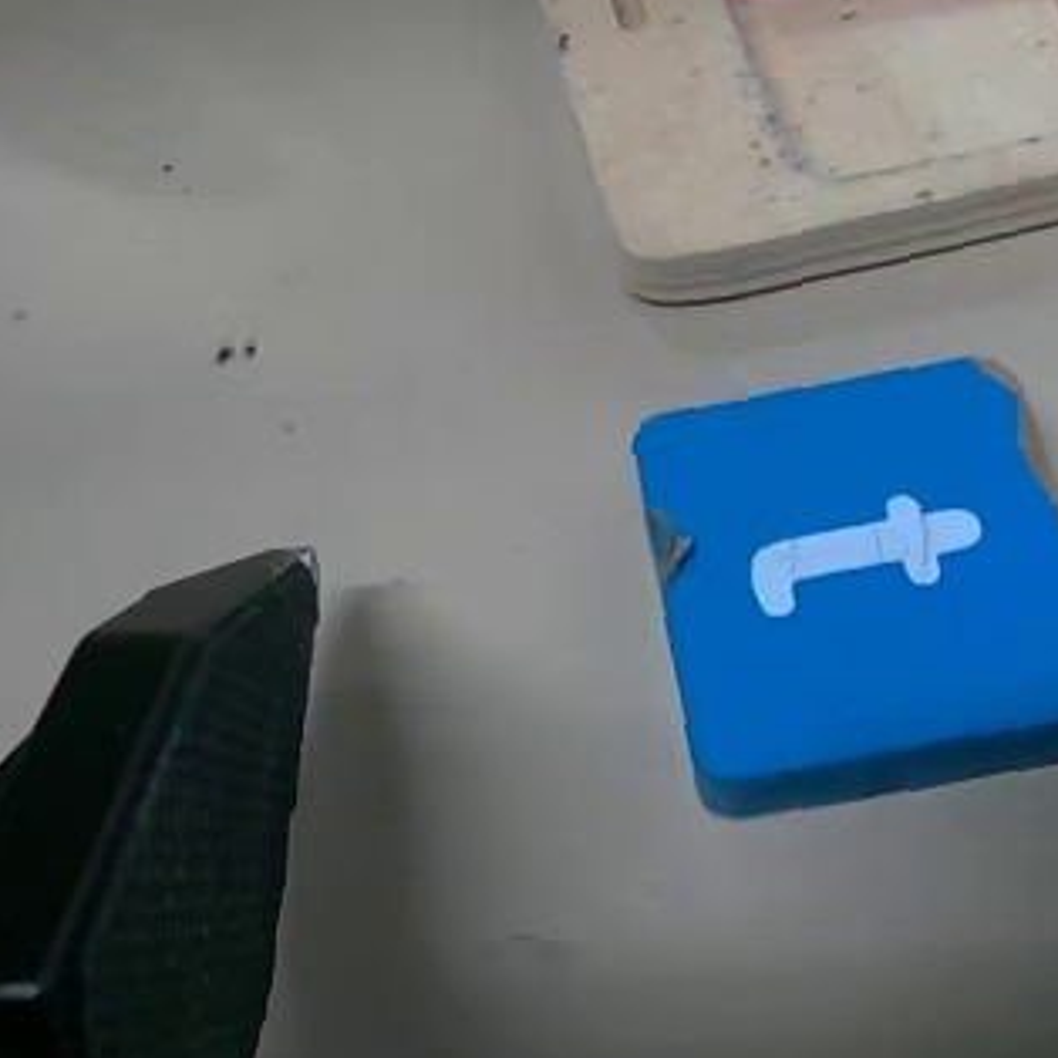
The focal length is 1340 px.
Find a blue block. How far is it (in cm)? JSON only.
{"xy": [891, 621], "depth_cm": 9.3}
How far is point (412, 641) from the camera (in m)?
0.109
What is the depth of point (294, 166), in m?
0.140
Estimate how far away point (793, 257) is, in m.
0.123
